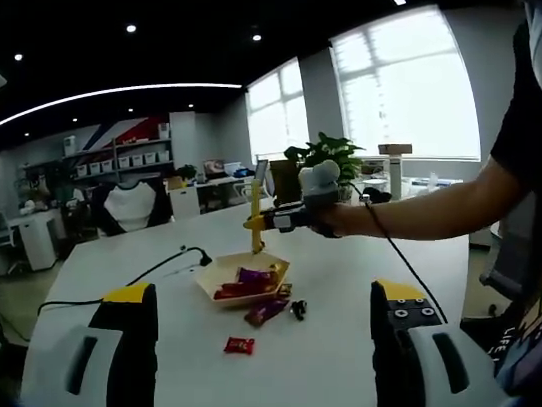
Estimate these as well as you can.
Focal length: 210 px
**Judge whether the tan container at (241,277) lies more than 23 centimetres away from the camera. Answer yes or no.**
yes

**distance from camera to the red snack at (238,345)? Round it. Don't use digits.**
twenty-six centimetres

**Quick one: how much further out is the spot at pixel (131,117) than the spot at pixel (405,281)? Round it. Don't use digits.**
three hundred sixty-five centimetres

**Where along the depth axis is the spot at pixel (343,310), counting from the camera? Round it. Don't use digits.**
thirty-two centimetres

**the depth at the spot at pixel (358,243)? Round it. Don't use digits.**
fifty-eight centimetres

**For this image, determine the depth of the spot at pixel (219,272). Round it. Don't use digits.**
forty-eight centimetres

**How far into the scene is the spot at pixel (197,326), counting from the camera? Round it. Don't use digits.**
thirty-one centimetres

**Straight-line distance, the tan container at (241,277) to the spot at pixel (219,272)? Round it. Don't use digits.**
ten centimetres

